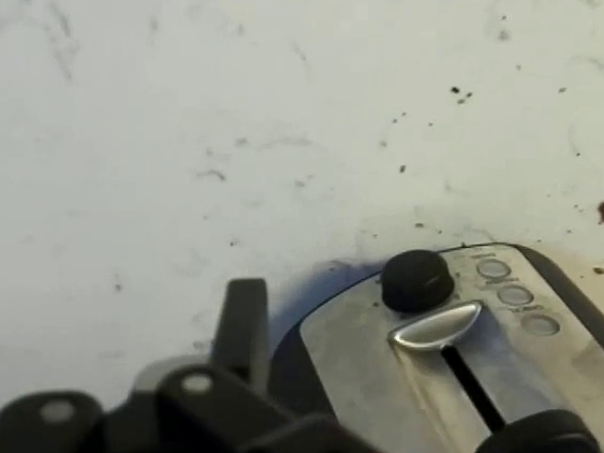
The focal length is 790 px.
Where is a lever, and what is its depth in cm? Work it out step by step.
Position in the image: (543, 442)
Endpoints: (483, 440), (598, 443)
Size in pixels = sqrt((598 - 483)^2 + (443 - 440)^2) = 115 px
Real size: about 3.3 cm
Distance = focal length * real size / size in pixels = 790 * 3.3 / 115 = 22.7 cm
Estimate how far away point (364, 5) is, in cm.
30.0
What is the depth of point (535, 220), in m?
0.365
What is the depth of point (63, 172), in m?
0.299
